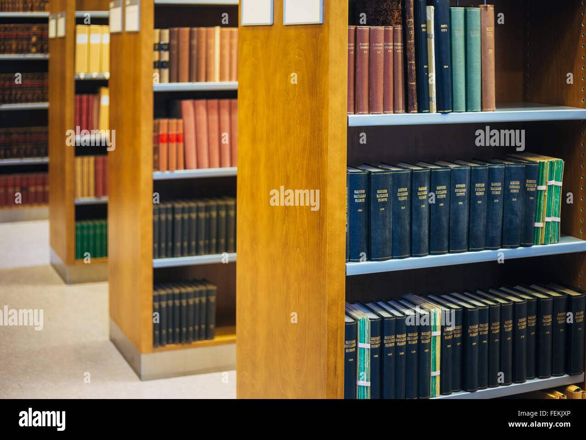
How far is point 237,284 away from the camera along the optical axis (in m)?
2.42

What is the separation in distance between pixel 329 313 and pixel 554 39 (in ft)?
4.19

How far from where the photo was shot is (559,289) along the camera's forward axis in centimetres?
251

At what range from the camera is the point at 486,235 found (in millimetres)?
2309

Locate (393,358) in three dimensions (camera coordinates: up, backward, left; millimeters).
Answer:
(-421, -2202, -305)

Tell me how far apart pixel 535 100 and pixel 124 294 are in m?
2.24

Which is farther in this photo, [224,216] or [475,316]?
[224,216]

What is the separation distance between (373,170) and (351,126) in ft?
0.91

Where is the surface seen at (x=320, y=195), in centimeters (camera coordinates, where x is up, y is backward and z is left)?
(7, -201, -8)

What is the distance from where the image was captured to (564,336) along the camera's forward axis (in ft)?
8.11

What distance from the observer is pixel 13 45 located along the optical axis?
685 centimetres

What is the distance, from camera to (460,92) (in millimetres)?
2161

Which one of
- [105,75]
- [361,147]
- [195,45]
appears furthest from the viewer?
[105,75]

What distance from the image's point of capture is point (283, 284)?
86.1 inches

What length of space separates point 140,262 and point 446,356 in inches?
65.9

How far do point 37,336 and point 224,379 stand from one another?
1261mm

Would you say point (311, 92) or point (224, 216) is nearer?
point (311, 92)

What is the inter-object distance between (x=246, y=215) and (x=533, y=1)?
4.20 ft

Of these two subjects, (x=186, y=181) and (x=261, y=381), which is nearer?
(x=261, y=381)

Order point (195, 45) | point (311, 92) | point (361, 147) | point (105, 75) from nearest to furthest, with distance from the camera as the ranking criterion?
point (311, 92), point (361, 147), point (195, 45), point (105, 75)

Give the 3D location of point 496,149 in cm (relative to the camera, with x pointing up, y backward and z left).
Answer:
(26, -265, -75)

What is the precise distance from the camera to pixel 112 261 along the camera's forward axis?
3.96m

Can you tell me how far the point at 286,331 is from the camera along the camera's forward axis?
2.21 metres
